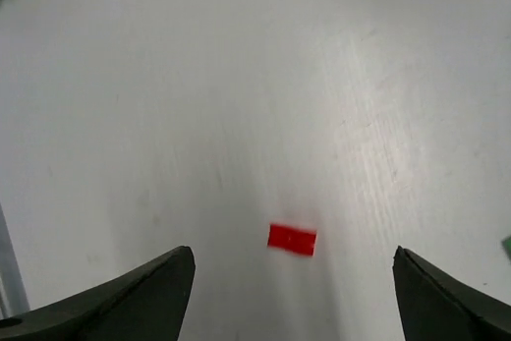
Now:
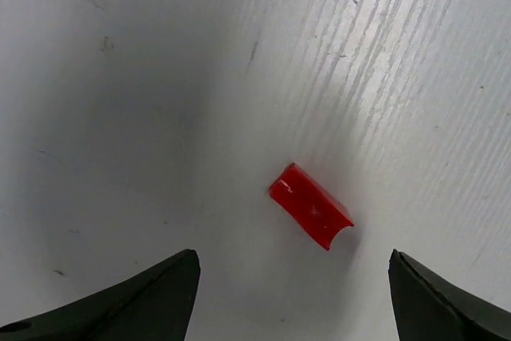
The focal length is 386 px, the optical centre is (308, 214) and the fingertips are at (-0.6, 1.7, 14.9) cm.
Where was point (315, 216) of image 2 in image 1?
[291, 240]
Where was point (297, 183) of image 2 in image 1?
[277, 230]
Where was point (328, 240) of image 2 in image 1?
[310, 250]
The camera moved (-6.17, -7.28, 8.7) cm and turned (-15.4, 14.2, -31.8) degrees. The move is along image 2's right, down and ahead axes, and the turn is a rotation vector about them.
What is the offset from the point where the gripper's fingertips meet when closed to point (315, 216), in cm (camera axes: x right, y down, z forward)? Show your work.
Same point in image 1: (291, 240)
Lens distortion: small
Corrected for the turn = (291, 240) rotated by (15.4, -14.2, 31.8) degrees = (213, 98)
Disparity in y = 98 − 216 = -118 px
Pixels from centre = 98 − 214 = -116 px
Depth = (focal length × move down − pixels from centre × move ahead) ÷ disparity = (386 × (-7.28) − (-116) × 8.7) ÷ (-118) = (-2810.08 − (-1009.2)) ÷ (-118) = -1800.88 ÷ (-118) = 15.3 cm
Right of the camera = (x − centre x) × depth ÷ focal length = (315 − 308) × 15.3 ÷ 386 = 0.3 cm
Down from the camera = (y − centre y) × depth ÷ focal length = (216 − 214) × 15.3 ÷ 386 = 0.1 cm
Offset = (right, down, depth) − fingertips = (0.3, 0.1, 15.3) − (-0.6, 1.7, 14.9) = (0.9, -1.6, 0.4) cm
Between the fingers? maybe
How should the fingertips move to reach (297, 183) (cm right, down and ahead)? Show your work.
Same point in image 1: (277, 230)
Lens distortion: small
Corrected for the turn = (277, 230) rotated by (15.4, -14.2, 31.8) degrees = (204, 79)
Disparity in y = 79 − 183 = -104 px
Pixels from centre = 79 − 214 = -135 px
Depth = (focal length × move down − pixels from centre × move ahead) ÷ disparity = (386 × (-7.28) − (-135) × 8.7) ÷ (-104) = (-2810.08 − (-1174.5)) ÷ (-104) = -1635.58 ÷ (-104) = 15.7 cm
Right of the camera = (x − centre x) × depth ÷ focal length = (297 − 308) × 15.7 ÷ 386 = -0.4 cm
Down from the camera = (y − centre y) × depth ÷ focal length = (183 − 214) × 15.7 ÷ 386 = -1.3 cm
Offset = (right, down, depth) − fingertips = (-0.4, -1.3, 15.7) − (-0.6, 1.7, 14.9) = (0.2, -3.0, 0.8) cm
Between the fingers? no
